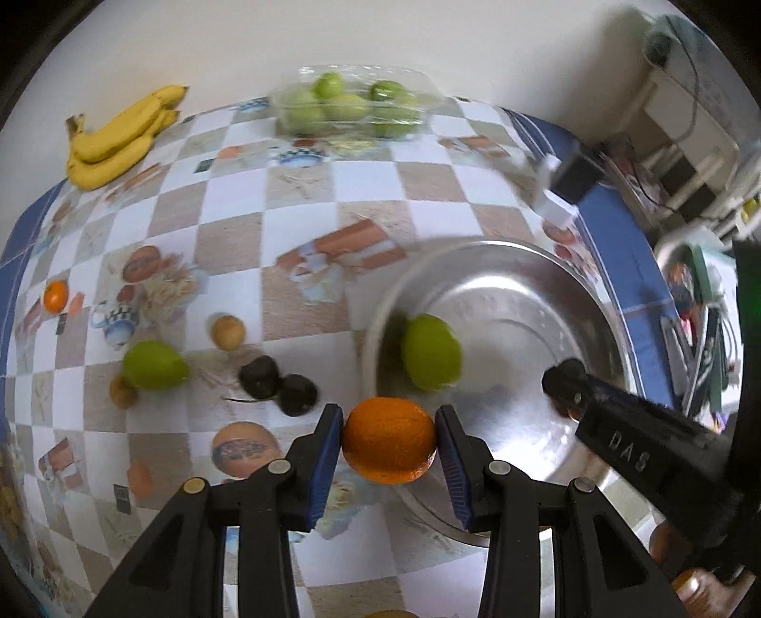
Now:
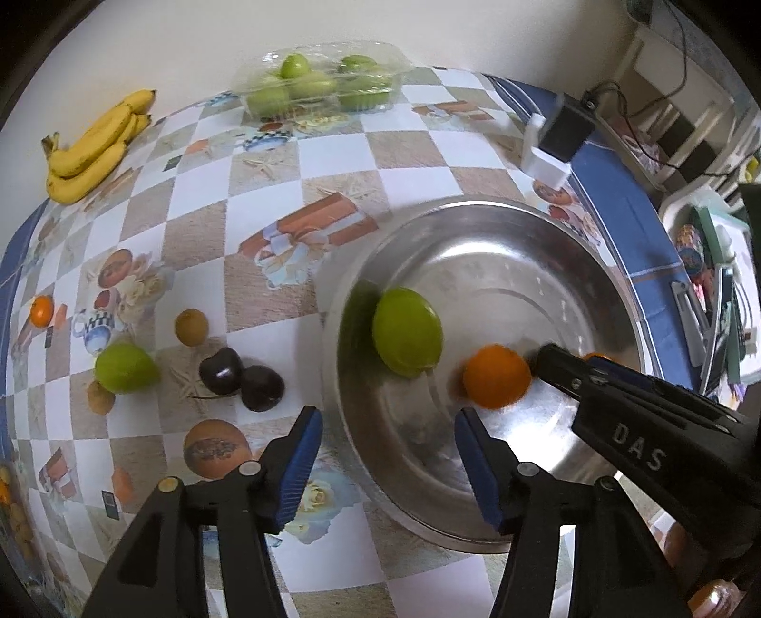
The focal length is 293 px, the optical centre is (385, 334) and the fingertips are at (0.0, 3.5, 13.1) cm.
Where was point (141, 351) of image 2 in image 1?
[171, 350]
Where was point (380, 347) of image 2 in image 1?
[409, 365]
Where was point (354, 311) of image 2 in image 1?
[388, 332]
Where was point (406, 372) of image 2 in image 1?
[431, 389]
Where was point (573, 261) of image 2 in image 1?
[572, 298]
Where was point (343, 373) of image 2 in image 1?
[379, 386]
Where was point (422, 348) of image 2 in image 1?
[445, 368]
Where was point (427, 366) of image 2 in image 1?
[449, 384]
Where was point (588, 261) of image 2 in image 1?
[585, 298]
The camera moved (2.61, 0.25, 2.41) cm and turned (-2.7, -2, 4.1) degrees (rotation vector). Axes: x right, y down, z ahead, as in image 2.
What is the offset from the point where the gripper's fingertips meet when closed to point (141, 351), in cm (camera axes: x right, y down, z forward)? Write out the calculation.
Same point in image 1: (171, 350)
Lens distortion: too large to triangulate
Depth by eye ≈ 15.0 cm
Right of the camera ≈ -16.9 cm
Down from the camera ≈ 1.2 cm
Offset = (right, down, depth) - fingertips = (-16.9, 1.2, 15.0) - (0.0, 3.5, 13.1) = (-16.9, -2.3, 1.9) cm
Between the fingers? no
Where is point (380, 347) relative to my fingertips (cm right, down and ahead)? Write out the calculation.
Same point in image 1: (409, 365)
Lens distortion: small
Corrected for the turn = (409, 365) rotated by (2.7, 2, -4.1) degrees = (421, 349)
Disparity in x = 421 - 380 = 41 px
Pixels from centre = 421 - 385 = 36 px
Depth = (focal length * move right - pixels from centre * move ahead) / disparity = (293 * 2.61 - 36 * 2.41) / 41 = (764.73 - 86.76) / 41 = 677.97 / 41 = 16.5 cm
Right of the camera = (x - centre x) * depth / focal length = (380 - 385) * 16.5 / 293 = -0.3 cm
Down from the camera = (y - centre y) * depth / focal length = (347 - 334) * 16.5 / 293 = 0.7 cm
Offset = (right, down, depth) - fingertips = (-0.3, 0.7, 16.5) - (0.0, 3.5, 13.1) = (-0.3, -2.8, 3.4) cm
Between the fingers? no
